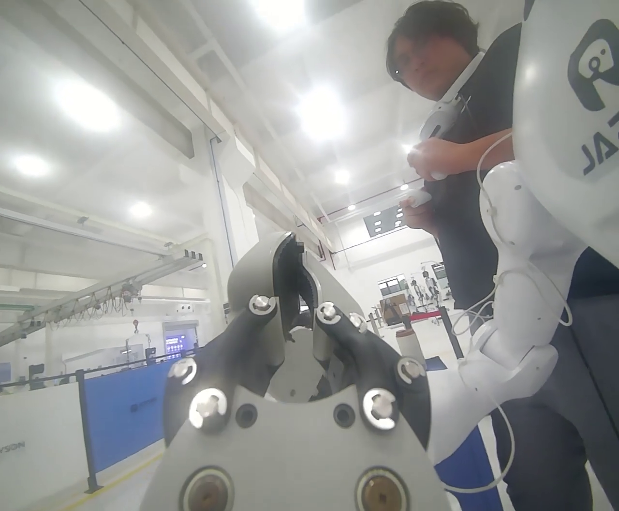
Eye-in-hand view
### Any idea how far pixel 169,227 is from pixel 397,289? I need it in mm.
7131 mm

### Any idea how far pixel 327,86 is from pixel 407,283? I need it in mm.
6236 mm

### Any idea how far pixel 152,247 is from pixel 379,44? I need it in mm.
6944 mm

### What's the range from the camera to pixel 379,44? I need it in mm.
5076 mm

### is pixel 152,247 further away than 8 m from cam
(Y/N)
N

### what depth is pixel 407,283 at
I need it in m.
7.594 m

